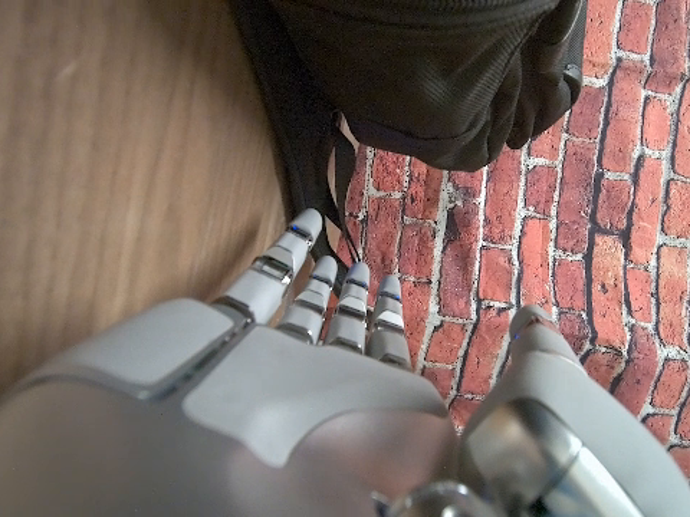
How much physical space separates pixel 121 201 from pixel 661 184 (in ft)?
2.514

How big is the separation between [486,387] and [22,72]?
628 mm

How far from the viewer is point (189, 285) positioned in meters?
0.150

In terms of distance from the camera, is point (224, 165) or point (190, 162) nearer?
point (190, 162)

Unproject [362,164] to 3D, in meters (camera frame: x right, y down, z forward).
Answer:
(0.035, -0.152, 0.564)

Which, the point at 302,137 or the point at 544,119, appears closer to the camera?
the point at 302,137

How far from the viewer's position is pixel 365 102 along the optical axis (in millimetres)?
165

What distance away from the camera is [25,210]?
0.082 m

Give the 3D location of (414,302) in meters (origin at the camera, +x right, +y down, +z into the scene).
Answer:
(0.119, 0.068, 0.521)

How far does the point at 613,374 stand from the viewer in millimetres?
494

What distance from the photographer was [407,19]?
101 millimetres

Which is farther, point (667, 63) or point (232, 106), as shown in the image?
point (667, 63)

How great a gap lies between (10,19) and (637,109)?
2.511 feet

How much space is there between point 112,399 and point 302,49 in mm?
141

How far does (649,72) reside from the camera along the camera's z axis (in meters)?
0.511

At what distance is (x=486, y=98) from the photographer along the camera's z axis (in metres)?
0.151

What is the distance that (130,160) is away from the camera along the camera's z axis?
0.107 metres

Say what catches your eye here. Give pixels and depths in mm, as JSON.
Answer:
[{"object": "backpack", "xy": [411, 72], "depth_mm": 128}]
